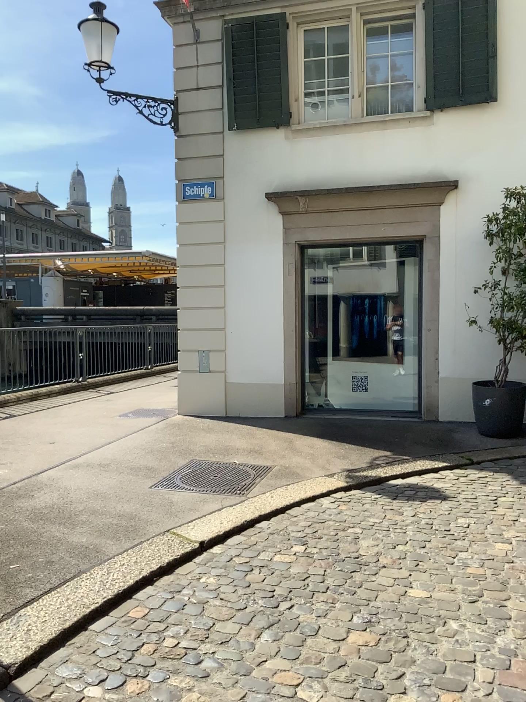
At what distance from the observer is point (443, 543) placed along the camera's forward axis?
11.5 feet

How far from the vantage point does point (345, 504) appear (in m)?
4.31

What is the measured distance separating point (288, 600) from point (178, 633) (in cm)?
57

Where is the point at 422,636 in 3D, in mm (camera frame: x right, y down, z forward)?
(688, 1252, 2553)

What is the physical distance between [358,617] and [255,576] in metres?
0.69

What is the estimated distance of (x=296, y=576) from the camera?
10.5 feet

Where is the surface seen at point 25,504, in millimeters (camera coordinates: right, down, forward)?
(-1665, 1081, 4070)

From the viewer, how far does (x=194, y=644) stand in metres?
2.59

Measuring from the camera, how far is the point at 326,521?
4.01m

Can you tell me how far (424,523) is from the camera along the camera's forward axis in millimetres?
3832

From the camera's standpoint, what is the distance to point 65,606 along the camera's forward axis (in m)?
2.91

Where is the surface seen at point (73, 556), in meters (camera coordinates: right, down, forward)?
(-1.09, 1.19, 3.36)

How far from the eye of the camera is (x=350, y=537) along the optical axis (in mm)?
3689

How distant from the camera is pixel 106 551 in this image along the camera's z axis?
11.3 ft
